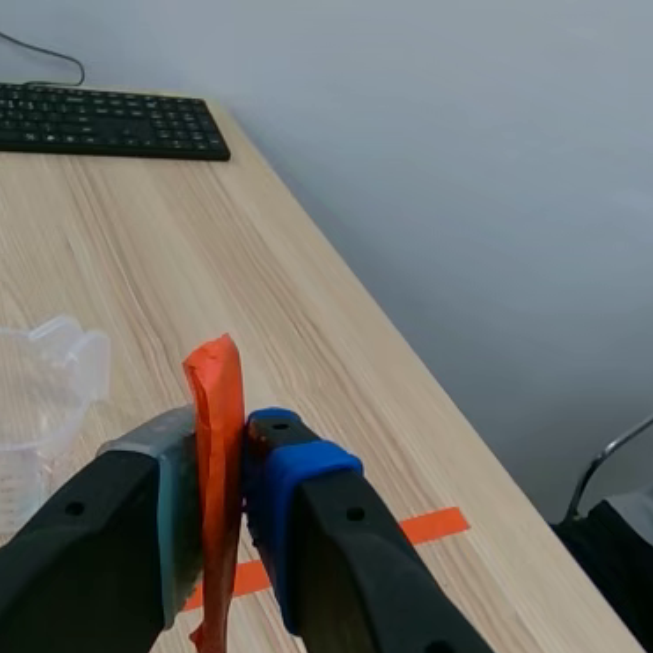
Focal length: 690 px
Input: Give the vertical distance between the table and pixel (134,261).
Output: 0 millimetres
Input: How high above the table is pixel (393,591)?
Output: 301 millimetres
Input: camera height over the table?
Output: 363 millimetres
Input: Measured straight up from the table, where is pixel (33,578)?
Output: 293 millimetres
